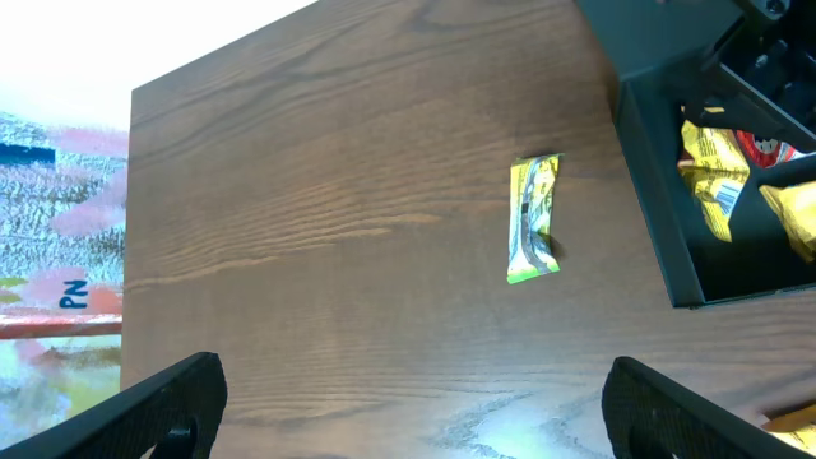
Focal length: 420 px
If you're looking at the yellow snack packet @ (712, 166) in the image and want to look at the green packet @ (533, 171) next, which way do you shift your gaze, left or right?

Left

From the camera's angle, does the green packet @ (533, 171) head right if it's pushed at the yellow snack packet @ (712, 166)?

Yes

